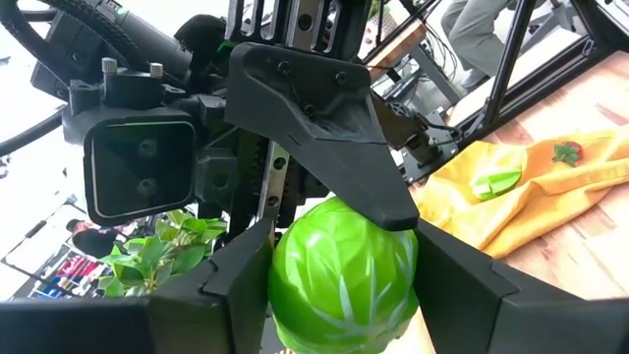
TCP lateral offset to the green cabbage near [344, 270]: 0.3 cm to the left.
